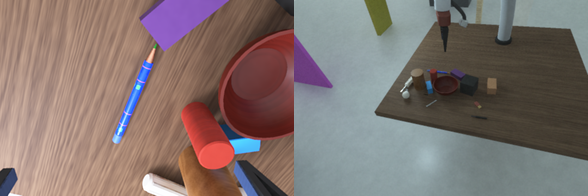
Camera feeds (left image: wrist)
Operator check: the block located at (x=176, y=18) left or right of TCP? right
Gripper vs the block located at (x=176, y=18) in the camera picture: move up or move down to point straight at it? up
Looking down from my wrist, is the bowl off to my left? No.
how much to nudge the hand left or right for the cylinder located at (x=206, y=136)
Report lengths in centimetres. right: 6.8
In the left-right direction, how far is the pen from the fingers (centimetres)? right: 0.6
What's the camera depth reading for the pen (centimetres)? Number only. 23.5
If the end effector travels 20 centimeters straight along where it's pointed, does it stop short of the block located at (x=176, y=18)? No.
